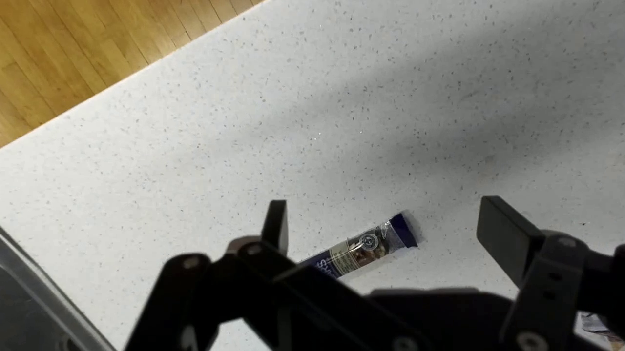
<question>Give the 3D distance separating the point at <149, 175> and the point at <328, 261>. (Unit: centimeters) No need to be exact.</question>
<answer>approximately 22 cm</answer>
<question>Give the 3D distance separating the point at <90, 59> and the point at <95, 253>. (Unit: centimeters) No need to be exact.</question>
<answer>approximately 105 cm</answer>
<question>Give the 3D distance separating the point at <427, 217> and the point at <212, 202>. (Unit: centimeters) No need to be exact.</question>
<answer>approximately 24 cm</answer>
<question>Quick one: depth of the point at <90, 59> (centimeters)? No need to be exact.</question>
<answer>approximately 121 cm</answer>
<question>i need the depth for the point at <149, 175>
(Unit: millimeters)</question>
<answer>approximately 388 mm</answer>
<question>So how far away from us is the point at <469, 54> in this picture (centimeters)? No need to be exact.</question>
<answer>approximately 33 cm</answer>
